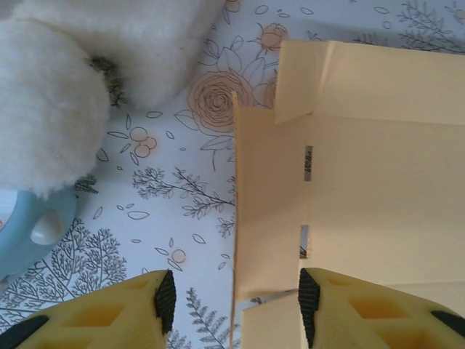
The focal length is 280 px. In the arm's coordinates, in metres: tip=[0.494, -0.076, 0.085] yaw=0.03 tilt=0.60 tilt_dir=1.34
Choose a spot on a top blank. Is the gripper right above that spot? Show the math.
Top blank: pixel (378, 182)
Spot straight below the gripper: (215, 254)
Offset right in the image ≈ 0.100 m
Offset up in the image ≈ 0.040 m
Image right, in the arm's axes = (cos(yaw), sin(yaw)) = (cos(0.03), sin(0.03)) = (1.000, 0.030)
Image up, in the arm's axes = (-sin(yaw), cos(yaw)) = (-0.030, 1.000)
Move = offset right × image right + offset up × image up = 0.100 × (1.000, 0.030) + 0.040 × (-0.030, 1.000) = (0.099, 0.043) m
Goal = tip + move = (0.494, -0.076) + (0.099, 0.043) = (0.593, -0.033) m
Distance to move = √(0.099² + 0.043²) = 0.108 m
Lined up (within 0.02 m)? 0.108 ≥ 0.02, so no
